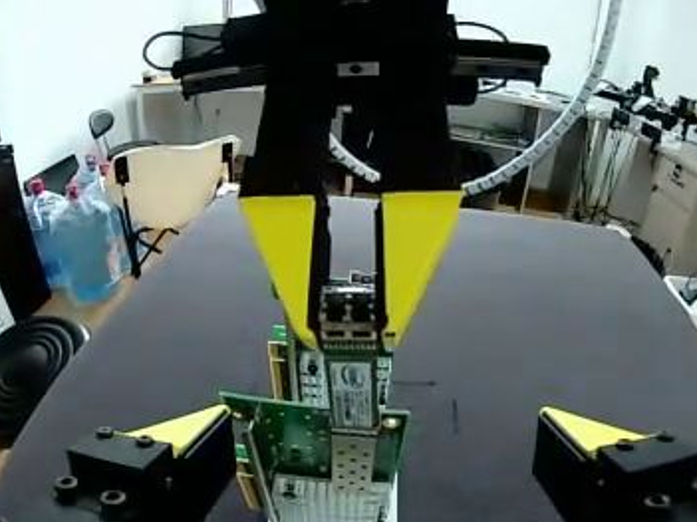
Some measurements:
> Can you measure pixel <467, 12> to pixel <116, 241>?
[a] 1.32m
[b] 0.69m
[c] 2.52m
[d] 4.83m
[c]
> Report the depth value at pixel <467, 12>.
[a] 2.39m
[b] 1.51m
[a]
> Estimate how far from the lens pixel <92, 2> is.
[a] 1.01m
[b] 1.77m
[c] 0.57m
[b]
> Camera-wise, pixel <116, 241> or pixel <277, 441>, which is closer?
[a] pixel <277, 441>
[b] pixel <116, 241>
[a]
> Need depth of pixel <253, 300> from the camera.
[a] 0.21m
[b] 0.30m
[c] 0.42m
[c]
